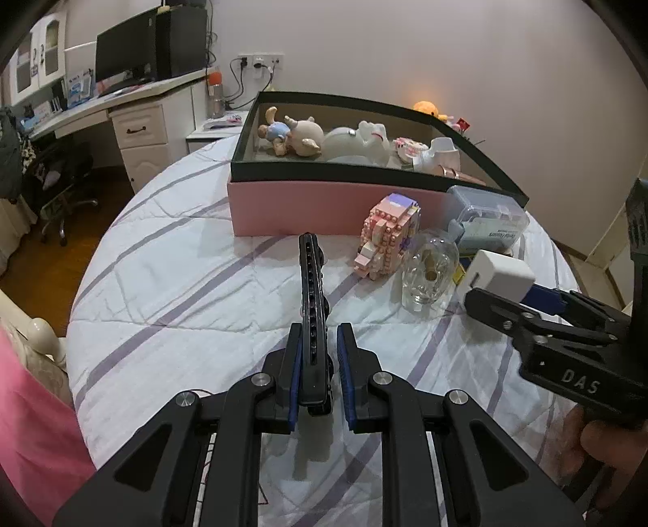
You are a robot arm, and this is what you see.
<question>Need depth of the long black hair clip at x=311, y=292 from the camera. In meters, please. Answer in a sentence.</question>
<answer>Seen from the camera, the long black hair clip at x=311, y=292 lies at a depth of 0.121 meters.</answer>
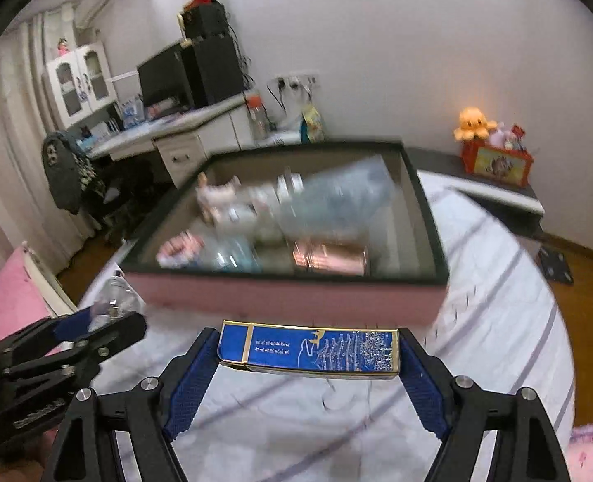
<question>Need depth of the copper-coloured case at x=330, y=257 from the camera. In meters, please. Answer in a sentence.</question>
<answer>Seen from the camera, the copper-coloured case at x=330, y=257 lies at a depth of 0.176 meters.</answer>
